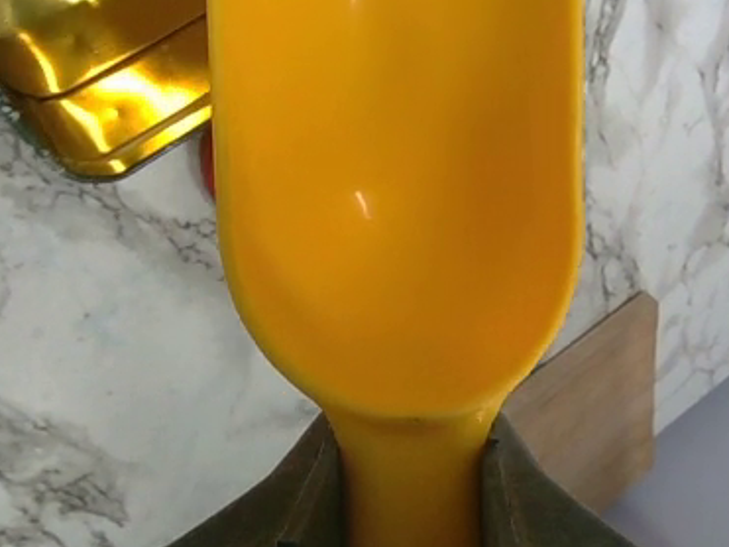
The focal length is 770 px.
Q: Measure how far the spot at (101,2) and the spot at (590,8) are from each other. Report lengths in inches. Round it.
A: Roughly 8 in.
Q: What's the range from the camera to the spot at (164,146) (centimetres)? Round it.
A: Roughly 19 cm.
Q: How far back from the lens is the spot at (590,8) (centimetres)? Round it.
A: Roughly 31 cm.
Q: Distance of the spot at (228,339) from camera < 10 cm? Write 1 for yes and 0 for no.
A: 0
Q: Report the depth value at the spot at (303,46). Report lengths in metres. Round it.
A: Roughly 0.12 m.
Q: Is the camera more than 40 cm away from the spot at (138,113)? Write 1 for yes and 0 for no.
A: 0
